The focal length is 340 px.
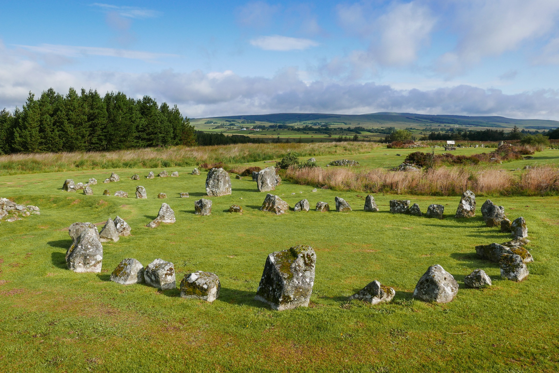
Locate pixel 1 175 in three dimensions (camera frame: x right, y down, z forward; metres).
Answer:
(-24.31, -0.95, 29.28)

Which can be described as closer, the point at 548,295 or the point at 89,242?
the point at 548,295

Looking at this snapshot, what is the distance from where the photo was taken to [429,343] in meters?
4.95

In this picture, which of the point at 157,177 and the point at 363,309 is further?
the point at 157,177

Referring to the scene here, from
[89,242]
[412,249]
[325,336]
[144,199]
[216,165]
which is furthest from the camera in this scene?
[216,165]

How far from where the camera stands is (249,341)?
507cm

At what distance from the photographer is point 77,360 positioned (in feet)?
15.0

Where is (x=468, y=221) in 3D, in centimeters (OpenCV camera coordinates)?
(743, 136, 1316)

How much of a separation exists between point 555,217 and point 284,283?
1206 cm

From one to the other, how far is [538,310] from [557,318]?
30 centimetres

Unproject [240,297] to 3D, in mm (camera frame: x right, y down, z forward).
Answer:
(-781, 2235, 6762)

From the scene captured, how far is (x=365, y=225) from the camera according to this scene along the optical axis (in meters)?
13.5

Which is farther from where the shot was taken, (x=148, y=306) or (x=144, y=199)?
(x=144, y=199)

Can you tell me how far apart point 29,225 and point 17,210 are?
155cm

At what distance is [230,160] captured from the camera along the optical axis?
41.5 metres

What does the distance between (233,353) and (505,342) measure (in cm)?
399

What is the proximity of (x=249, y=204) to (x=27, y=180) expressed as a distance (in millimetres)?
19268

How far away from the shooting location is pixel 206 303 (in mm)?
6383

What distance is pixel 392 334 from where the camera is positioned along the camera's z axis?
518 centimetres

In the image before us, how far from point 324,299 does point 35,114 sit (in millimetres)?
49832

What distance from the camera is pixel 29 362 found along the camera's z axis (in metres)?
4.50

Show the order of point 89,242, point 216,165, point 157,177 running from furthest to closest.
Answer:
point 216,165, point 157,177, point 89,242

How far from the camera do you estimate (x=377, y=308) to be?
237 inches
